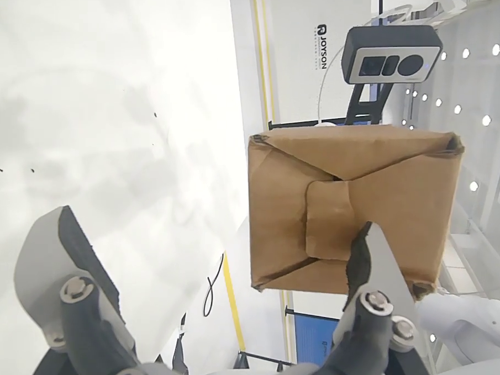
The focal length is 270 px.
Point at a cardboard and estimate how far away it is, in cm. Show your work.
Position in the image: (316, 183)
Edge pixels: (249, 203), (450, 213)
Size in the image = sqrt((450 - 249)^2 + (213 - 203)^2) = 201 px
True size ≈ 8.7 cm
Distance from the camera = focal length * true size / size in the image = 270 * 8.7 / 201 = 11.7 cm
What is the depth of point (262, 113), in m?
2.90
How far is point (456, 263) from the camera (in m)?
5.08
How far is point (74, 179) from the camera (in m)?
0.26
